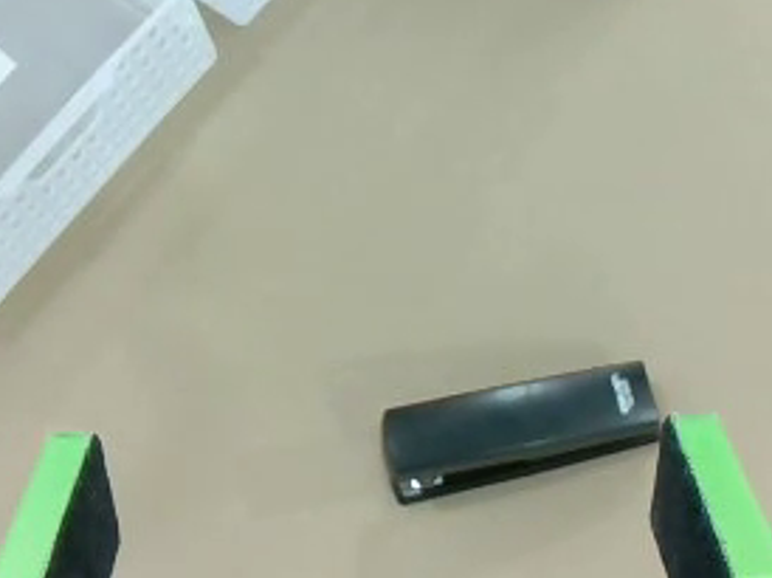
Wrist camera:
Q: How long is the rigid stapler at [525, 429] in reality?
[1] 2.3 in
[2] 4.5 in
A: 2
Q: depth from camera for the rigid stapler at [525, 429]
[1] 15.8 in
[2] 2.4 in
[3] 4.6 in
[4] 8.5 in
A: 1
